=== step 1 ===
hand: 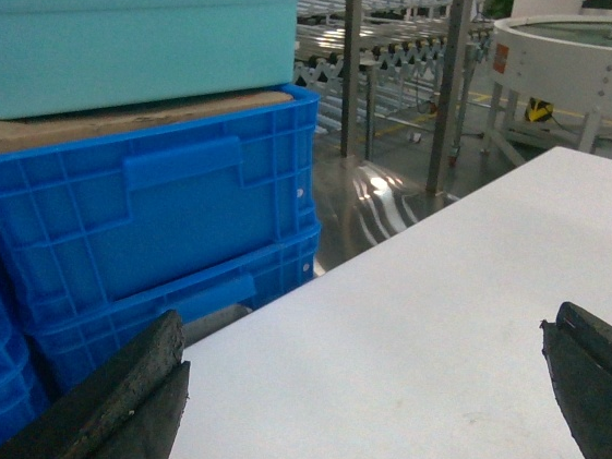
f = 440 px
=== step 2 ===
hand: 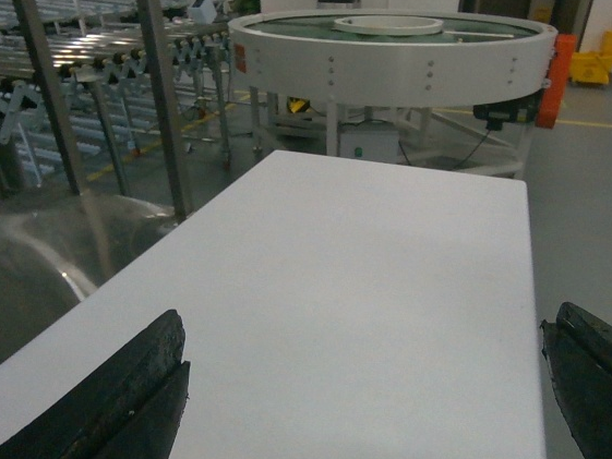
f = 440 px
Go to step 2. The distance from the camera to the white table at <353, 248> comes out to 597 mm.
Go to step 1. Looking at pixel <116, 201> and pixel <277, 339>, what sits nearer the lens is pixel <116, 201>.
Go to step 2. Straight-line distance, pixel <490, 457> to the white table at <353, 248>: 314 mm.
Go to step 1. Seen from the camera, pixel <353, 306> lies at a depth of 482 mm.
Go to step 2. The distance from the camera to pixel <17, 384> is 416 mm.
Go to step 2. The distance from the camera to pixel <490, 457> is 332 mm.
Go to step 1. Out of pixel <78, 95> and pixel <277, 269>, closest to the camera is pixel <78, 95>.
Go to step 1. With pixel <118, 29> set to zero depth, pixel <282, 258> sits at 118 mm.
